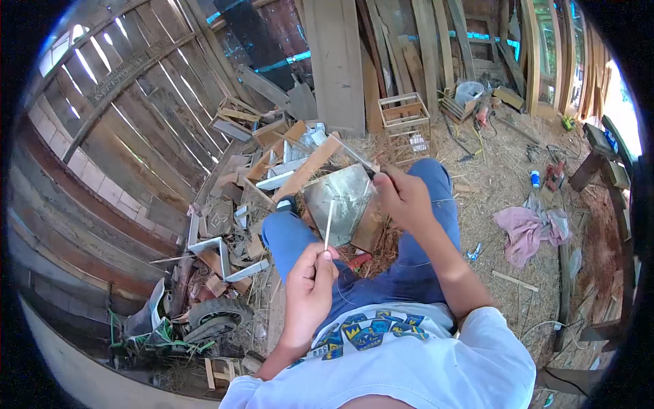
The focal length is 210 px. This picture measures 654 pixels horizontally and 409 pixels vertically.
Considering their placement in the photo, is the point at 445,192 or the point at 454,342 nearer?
the point at 454,342

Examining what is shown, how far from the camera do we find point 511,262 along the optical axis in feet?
2.215

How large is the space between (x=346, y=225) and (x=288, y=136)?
89.0 cm

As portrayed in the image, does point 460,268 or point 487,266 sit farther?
point 487,266

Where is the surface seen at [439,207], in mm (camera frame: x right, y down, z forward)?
(265, 0, 446)

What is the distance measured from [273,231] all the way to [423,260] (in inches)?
17.76

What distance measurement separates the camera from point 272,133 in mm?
1408

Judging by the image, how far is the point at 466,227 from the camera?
0.849 m

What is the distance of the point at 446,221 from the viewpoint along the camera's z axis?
0.442 m

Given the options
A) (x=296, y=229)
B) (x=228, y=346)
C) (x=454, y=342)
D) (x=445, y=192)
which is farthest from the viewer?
(x=228, y=346)

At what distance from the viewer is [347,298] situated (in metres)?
0.479

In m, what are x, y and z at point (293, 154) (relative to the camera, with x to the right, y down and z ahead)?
(-0.233, -0.359, 1.384)

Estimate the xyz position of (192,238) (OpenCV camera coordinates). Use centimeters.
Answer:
(-89.6, 20.8, 116.1)

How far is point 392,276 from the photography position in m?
0.482

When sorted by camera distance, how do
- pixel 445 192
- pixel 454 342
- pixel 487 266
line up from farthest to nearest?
pixel 487 266 > pixel 445 192 > pixel 454 342

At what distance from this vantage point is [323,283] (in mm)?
273

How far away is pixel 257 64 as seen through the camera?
137.1cm

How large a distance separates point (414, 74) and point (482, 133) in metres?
0.557

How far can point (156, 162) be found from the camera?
108.0 cm

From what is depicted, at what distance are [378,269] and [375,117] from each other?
926 mm

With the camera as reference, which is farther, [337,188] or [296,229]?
[337,188]

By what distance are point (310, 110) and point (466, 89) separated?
1122 mm

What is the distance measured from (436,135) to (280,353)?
1280mm
